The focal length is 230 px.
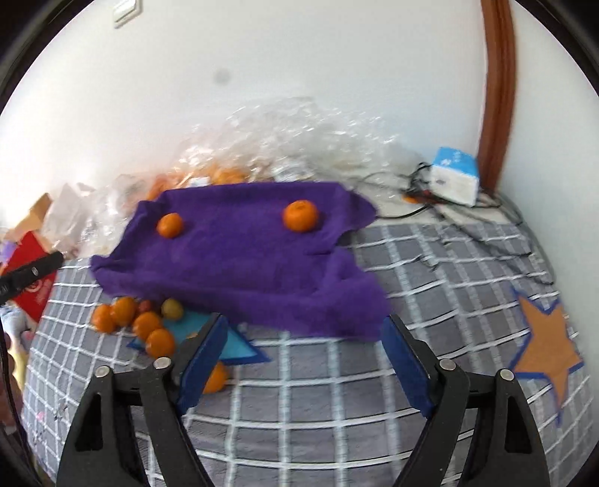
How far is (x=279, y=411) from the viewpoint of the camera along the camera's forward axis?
0.154 meters

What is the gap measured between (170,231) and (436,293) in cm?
36.0

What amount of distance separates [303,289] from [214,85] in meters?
0.433

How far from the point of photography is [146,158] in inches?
17.59

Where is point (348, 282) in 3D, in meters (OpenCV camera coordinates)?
(0.037, 0.023, 0.192)

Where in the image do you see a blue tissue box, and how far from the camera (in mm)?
(455, 176), 307 mm

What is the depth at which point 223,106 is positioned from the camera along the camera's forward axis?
383 millimetres

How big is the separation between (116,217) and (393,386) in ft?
1.681

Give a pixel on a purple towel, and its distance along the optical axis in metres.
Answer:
[243, 262], 0.268 metres

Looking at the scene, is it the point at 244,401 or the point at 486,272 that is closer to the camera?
the point at 244,401

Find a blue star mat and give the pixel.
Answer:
(232, 345)

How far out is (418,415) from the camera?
5.28 inches

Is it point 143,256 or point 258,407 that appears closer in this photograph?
point 258,407

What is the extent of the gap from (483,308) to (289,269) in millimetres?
223

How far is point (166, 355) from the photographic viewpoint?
7.09 inches

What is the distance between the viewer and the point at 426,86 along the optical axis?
0.329 metres

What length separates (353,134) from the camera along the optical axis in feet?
1.157

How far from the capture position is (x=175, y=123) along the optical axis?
1.300 feet

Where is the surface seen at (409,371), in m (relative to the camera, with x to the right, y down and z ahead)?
(0.041, 0.045, 0.074)
